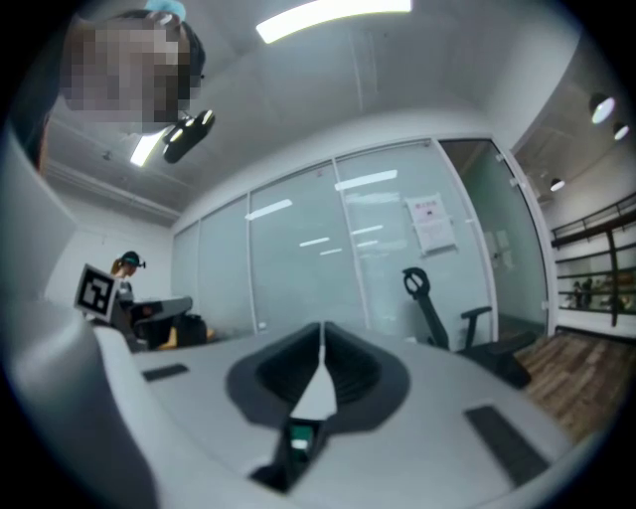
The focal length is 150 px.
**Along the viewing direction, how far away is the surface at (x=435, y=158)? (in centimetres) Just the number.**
112

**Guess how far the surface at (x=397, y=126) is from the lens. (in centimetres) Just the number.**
128

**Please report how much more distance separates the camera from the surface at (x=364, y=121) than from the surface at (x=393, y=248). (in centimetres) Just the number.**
28

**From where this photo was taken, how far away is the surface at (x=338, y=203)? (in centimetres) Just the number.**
133

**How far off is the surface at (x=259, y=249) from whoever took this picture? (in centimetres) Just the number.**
151

